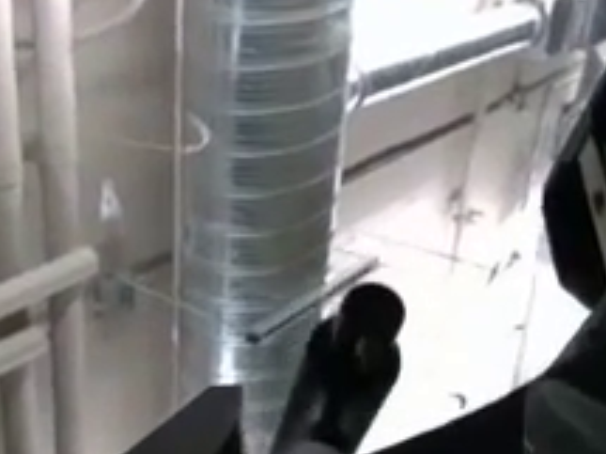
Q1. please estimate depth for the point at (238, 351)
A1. 3.01 metres

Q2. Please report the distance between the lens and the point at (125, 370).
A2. 2.98 metres

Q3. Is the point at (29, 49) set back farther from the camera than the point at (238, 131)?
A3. no

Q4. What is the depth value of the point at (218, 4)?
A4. 2.58 metres

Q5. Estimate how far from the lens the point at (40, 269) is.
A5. 2.54 metres

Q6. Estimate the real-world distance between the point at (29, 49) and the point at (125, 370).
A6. 1.12 metres

